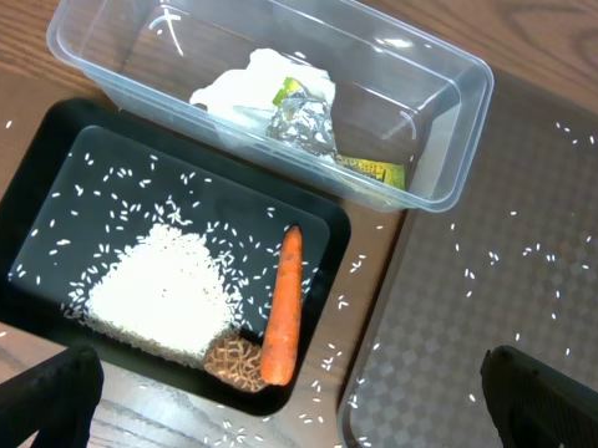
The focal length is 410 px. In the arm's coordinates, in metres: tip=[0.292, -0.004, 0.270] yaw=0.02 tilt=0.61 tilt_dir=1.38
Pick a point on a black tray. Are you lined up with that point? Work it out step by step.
Black tray: pixel (86, 135)
Spot straight below the gripper: (248, 302)
Error right in the picture ~ -0.150 m
Error up in the picture ~ 0.148 m
Picture right, in the arm's axes = (cos(yaw), sin(yaw)) = (cos(0.02), sin(0.02)) = (1.000, 0.020)
Picture up, in the arm's axes = (-sin(yaw), cos(yaw)) = (-0.020, 1.000)
Move = error right * picture right + error up * picture up = -0.150 * (1.000, 0.020) + 0.148 * (-0.020, 1.000) = (-0.153, 0.145) m
Target = tip + move = (0.292, -0.004) + (-0.153, 0.145) = (0.139, 0.141) m
Length of the move = sqrt((-0.153)**2 + 0.145**2) = 0.211 m
Lined up (within 0.02 m)? 0.211 >= 0.02, so no
